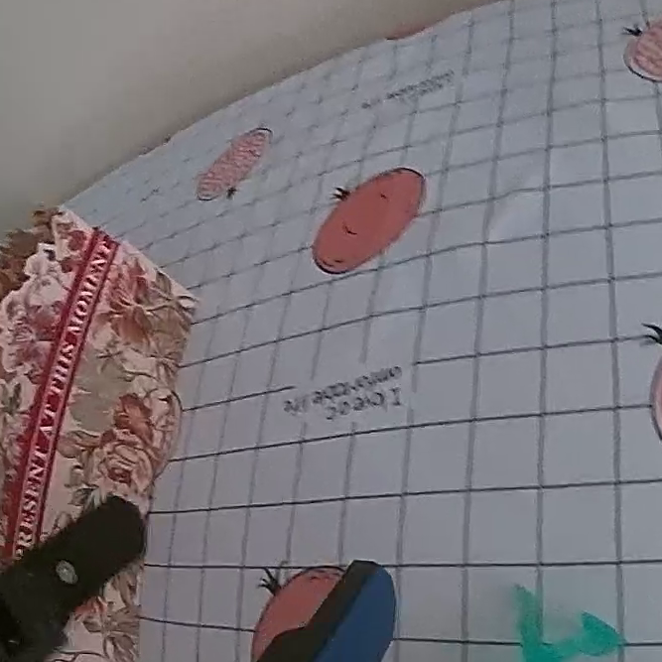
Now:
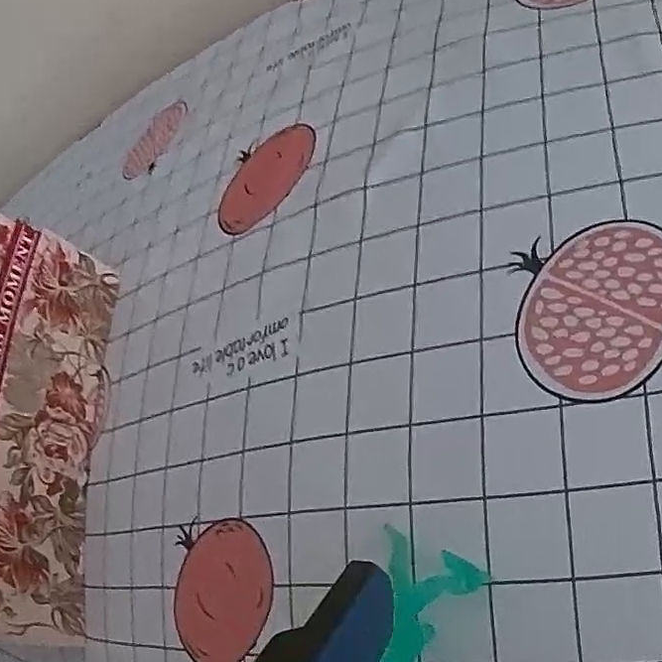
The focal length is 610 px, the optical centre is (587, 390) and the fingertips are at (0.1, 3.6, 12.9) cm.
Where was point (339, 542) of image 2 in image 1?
[456, 599]
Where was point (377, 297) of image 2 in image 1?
[502, 355]
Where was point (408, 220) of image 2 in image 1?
[533, 282]
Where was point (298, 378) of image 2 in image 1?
[411, 429]
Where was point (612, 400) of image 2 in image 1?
out of view
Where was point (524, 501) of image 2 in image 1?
[659, 567]
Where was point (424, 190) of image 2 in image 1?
[549, 252]
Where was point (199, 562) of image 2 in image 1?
[286, 607]
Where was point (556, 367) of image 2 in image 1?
out of view
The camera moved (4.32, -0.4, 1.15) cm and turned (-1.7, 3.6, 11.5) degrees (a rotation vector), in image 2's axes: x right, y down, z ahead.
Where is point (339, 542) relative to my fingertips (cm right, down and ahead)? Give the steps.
Match in image 1: (456, 599)
Lens distortion: too large to triangulate
Depth ≈ 22.4 cm
Right of the camera ≈ -9.9 cm
Down from the camera ≈ 6.1 cm
Offset = (right, down, depth) - fingertips = (-9.9, 6.1, 22.4) - (0.1, 3.6, 12.9) = (-10.0, 2.5, 9.5) cm
Would the fingertips close on that exact spot? no
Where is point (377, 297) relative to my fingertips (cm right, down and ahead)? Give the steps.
Match in image 1: (502, 355)
Lens distortion: too large to triangulate
Depth ≈ 25.7 cm
Right of the camera ≈ -9.3 cm
Down from the camera ≈ -4.1 cm
Offset = (right, down, depth) - fingertips = (-9.3, -4.1, 25.7) - (0.1, 3.6, 12.9) = (-9.4, -7.7, 12.8) cm
Would the fingertips close on that exact spot? no
